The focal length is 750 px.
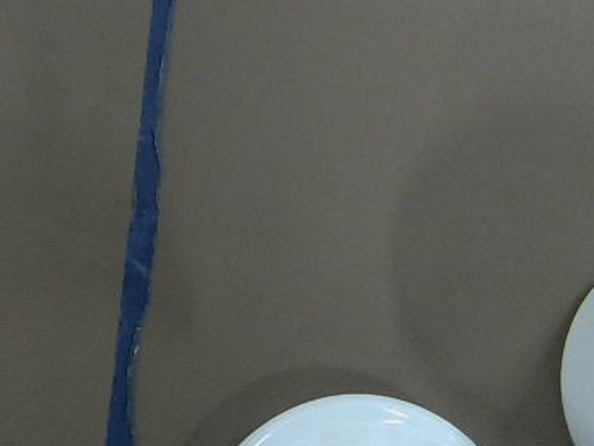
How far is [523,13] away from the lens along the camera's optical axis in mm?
275

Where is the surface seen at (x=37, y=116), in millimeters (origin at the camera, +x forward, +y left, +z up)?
(247, 88, 36)

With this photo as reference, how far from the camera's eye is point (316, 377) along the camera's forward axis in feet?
0.847

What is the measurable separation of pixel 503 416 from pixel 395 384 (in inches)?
1.54

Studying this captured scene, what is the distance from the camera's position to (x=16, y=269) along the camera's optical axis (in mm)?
244

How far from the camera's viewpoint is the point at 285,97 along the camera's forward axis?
10.25 inches

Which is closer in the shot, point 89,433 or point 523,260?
point 89,433

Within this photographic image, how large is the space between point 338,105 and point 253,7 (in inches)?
1.81

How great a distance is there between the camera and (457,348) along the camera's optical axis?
0.266m

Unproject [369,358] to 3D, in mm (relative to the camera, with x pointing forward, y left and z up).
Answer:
(261, -24, -46)

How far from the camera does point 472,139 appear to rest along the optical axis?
27.0cm

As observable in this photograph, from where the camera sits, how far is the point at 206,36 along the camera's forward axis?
0.257 metres

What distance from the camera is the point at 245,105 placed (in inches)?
10.16

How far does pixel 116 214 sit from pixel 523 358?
5.85 inches

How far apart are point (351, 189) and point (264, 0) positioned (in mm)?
73

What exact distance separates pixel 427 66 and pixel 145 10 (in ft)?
0.334

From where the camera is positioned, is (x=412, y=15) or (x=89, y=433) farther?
(x=412, y=15)

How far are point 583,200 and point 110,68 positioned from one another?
174 mm

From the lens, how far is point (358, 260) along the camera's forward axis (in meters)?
0.262

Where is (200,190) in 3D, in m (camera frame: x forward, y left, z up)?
(0.254, 0.033, 0.011)

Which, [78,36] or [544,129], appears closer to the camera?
[78,36]
